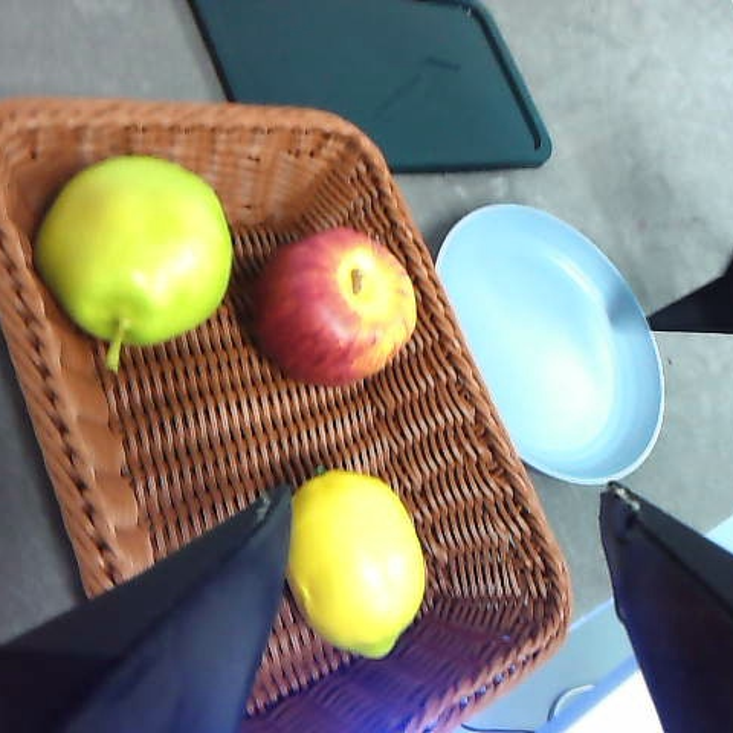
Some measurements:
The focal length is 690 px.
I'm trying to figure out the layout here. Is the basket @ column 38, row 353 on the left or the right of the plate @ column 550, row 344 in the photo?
left
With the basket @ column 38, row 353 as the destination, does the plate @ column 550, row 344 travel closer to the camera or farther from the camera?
closer
